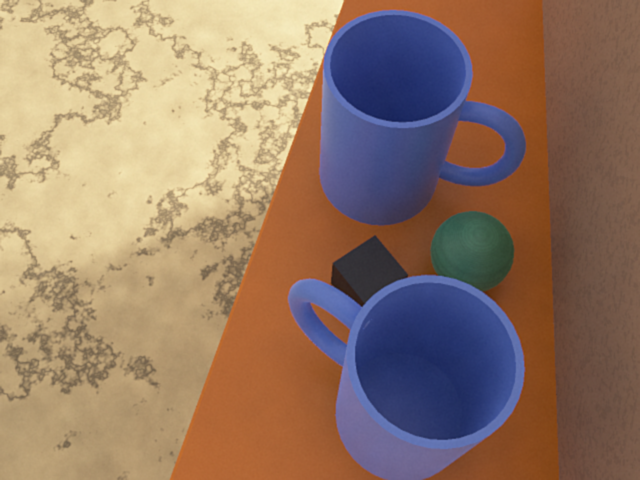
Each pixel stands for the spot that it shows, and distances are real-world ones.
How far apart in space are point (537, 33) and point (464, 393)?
254mm

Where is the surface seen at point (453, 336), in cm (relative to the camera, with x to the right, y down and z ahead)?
(6.0, 4.3, 30.5)

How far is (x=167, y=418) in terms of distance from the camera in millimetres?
1165

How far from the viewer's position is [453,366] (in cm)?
32.9

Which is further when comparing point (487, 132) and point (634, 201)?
point (487, 132)

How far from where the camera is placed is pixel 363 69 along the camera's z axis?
1.188 ft

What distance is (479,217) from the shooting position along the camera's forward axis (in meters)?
0.344

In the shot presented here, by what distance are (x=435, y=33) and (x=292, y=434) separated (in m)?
0.208

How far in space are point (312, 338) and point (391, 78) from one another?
0.149 m

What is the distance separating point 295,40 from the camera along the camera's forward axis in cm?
153.2

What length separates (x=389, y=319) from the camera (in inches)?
11.65

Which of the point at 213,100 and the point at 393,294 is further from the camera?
the point at 213,100

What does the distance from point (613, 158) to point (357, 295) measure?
0.134 m

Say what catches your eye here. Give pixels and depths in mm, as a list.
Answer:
- mug (400, 87): 377 mm

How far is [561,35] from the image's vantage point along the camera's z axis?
0.409m

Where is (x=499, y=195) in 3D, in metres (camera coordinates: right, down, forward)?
(0.104, -0.026, 0.397)

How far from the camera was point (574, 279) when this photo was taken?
33.9 cm

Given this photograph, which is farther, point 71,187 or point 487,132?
point 71,187
